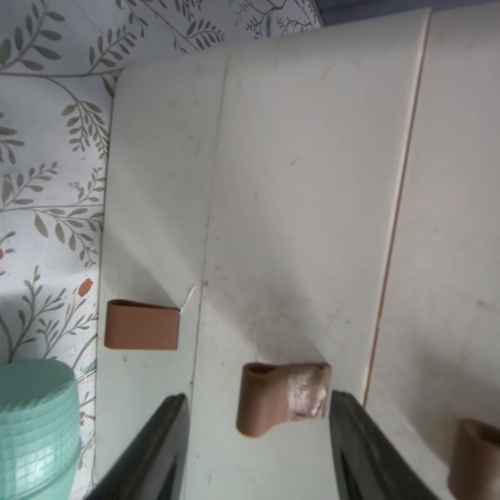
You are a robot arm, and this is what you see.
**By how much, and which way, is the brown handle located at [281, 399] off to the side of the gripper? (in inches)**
0.3 inches right.

